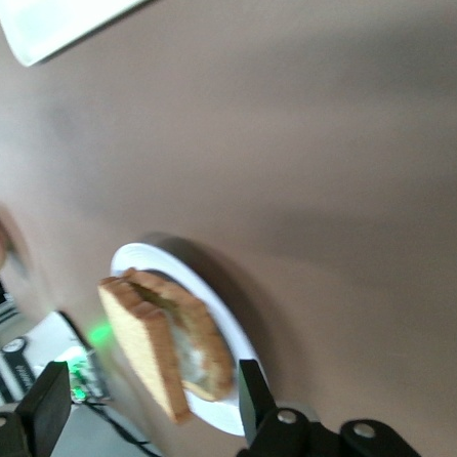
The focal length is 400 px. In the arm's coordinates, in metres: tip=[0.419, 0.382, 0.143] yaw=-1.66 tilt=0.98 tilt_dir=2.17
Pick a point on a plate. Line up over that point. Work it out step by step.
Plate: pixel (221, 414)
Spot straight below the gripper: (339, 230)
Gap right in the image: about -0.046 m
Gap up in the image: about -0.253 m
Image right, in the arm's axes = (cos(yaw), sin(yaw)) = (cos(-1.66), sin(-1.66)) = (-0.089, -0.996)
Image up, in the arm's axes = (-sin(yaw), cos(yaw)) = (0.996, -0.089)
Move = gap right * image right + gap up * image up = -0.046 * (-0.089, -0.996) + (-0.253) * (0.996, -0.089) = (-0.248, 0.068) m
Goal = tip + move = (0.419, 0.382) + (-0.248, 0.068) = (0.171, 0.450) m
Distance to move = sqrt((-0.248)^2 + 0.068^2) = 0.257 m
Lined up before the move (within 0.02 m)? 0.257 >= 0.02, so no
